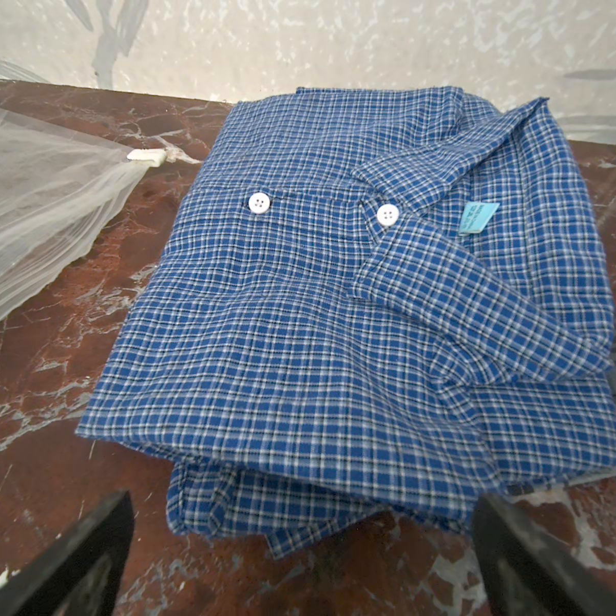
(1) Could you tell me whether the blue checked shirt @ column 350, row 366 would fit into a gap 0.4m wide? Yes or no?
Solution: Yes
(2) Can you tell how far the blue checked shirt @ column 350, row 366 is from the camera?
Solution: 14.7cm
